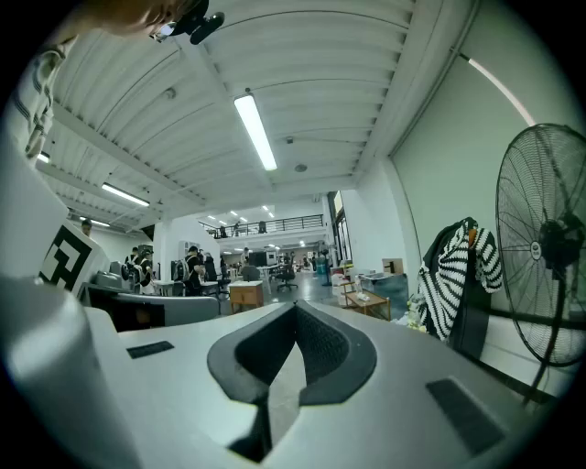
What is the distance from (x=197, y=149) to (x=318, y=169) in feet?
7.044

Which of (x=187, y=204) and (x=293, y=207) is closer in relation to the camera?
(x=187, y=204)

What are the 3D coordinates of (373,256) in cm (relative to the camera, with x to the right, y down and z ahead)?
(152.8, 43.7, 249.7)

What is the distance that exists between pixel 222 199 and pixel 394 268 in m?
3.735

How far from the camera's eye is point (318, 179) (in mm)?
2945

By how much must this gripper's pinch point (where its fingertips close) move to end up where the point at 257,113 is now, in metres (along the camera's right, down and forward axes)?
(-0.349, -1.219, 0.955)

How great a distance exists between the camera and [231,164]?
2138mm

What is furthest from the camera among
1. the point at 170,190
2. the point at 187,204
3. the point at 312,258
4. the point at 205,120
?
the point at 312,258

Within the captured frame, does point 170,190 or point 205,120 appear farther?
point 170,190

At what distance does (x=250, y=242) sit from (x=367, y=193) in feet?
12.635

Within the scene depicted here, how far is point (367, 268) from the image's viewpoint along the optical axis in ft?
9.020

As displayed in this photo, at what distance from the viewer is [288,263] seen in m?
4.172

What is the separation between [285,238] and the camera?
181.50 inches

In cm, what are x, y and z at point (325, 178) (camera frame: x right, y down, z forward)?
(68.2, -125.8, 293.7)

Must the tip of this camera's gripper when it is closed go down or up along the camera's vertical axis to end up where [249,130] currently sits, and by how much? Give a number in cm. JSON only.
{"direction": "up", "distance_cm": 116.5}

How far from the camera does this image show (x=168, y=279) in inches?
117.30

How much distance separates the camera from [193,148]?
162.4 centimetres

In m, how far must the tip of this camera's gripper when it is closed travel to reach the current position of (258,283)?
2.782

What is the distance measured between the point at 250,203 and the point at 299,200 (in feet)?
6.786

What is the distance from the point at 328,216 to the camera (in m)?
4.549

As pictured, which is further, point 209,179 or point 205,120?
point 209,179

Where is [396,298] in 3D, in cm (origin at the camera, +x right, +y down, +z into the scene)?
(130.3, 81.2, 145.5)

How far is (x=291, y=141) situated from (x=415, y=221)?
208.4 centimetres

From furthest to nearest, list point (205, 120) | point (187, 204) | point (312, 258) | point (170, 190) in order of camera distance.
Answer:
1. point (312, 258)
2. point (187, 204)
3. point (170, 190)
4. point (205, 120)

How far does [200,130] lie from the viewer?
136.6 cm

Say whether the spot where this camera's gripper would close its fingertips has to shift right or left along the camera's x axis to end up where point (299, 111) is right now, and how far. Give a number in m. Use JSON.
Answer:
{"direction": "right", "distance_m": 0.068}

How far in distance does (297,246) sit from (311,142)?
3.279 m
